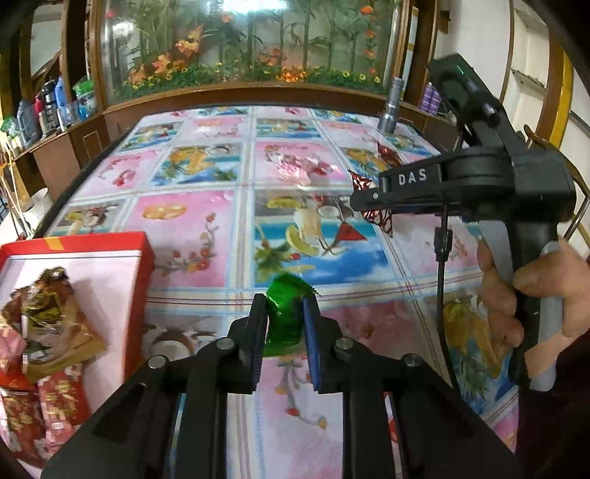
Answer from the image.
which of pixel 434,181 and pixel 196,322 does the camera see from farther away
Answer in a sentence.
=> Between pixel 434,181 and pixel 196,322, the object deeper in the scene is pixel 196,322.
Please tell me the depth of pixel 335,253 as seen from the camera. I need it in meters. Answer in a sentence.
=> The distance between the lens and pixel 335,253 is 0.200 metres.
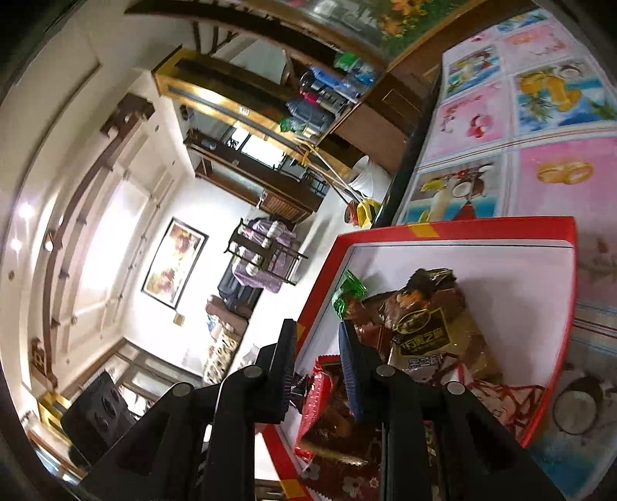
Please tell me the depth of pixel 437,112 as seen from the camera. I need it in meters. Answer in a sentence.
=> The distance between the lens and pixel 437,112 is 0.281 metres.
